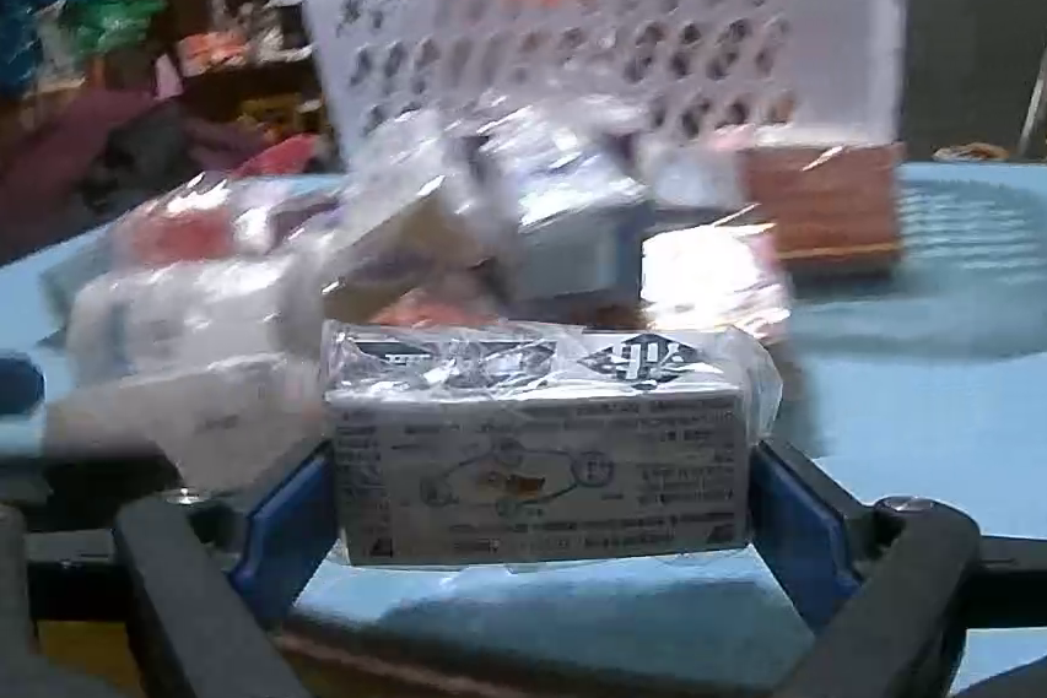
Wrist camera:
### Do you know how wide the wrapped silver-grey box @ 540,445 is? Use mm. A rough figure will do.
36 mm

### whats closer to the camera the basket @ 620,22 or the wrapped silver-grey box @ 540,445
the wrapped silver-grey box

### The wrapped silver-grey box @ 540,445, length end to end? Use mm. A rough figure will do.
58 mm

